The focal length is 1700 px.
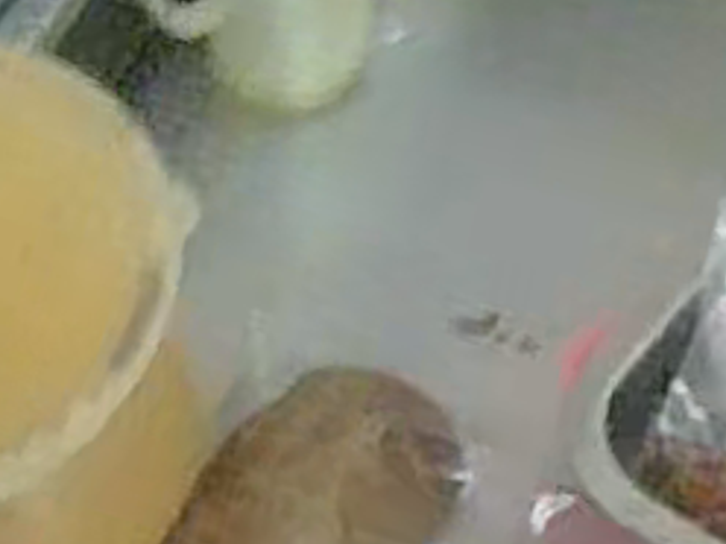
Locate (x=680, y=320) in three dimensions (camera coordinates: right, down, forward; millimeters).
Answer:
(107, 16, 596)

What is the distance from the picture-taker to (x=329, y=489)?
0.653 m

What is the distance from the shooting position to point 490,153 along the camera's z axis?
3.133 ft

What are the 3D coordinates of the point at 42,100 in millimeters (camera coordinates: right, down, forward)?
(-102, -54, 534)

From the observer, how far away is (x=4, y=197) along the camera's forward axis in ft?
1.721

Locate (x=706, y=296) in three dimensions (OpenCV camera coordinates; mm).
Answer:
(116, 8, 594)

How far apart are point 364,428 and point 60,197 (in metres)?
0.185

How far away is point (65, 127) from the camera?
0.530 metres

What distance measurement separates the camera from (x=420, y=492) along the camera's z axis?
2.279 feet

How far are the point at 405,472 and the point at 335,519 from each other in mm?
46

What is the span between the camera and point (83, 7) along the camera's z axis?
766mm

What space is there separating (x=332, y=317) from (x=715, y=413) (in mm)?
411

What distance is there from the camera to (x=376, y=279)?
968mm

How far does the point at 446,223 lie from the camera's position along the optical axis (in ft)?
3.164

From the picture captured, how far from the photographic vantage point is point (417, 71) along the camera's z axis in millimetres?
932
